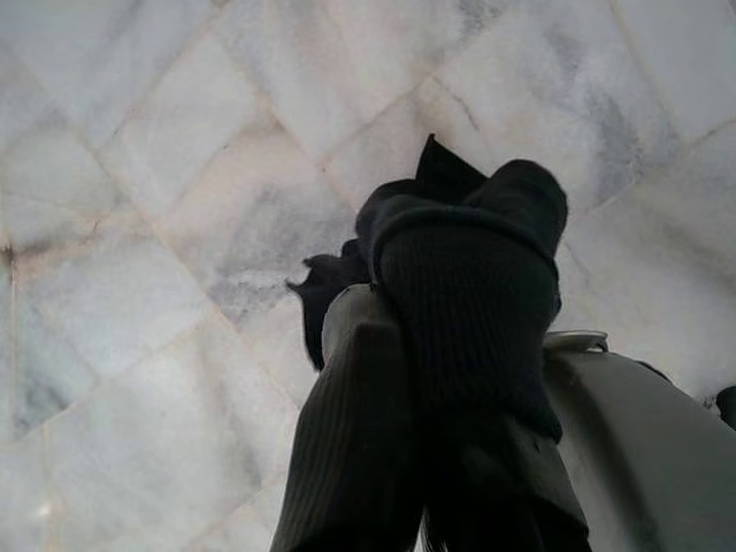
Operator: Find the distance between the point at (184, 329) and the camera.
Robot: 0.733 m
Operator: Depth of the point at (588, 179) from the viewer?
Robot: 0.606 m
Operator: Checking: how far is the point at (374, 117) from the point at (398, 130)?
Robot: 0.039 m
Operator: What depth does the camera see the point at (228, 319) at?
Robot: 0.719 m
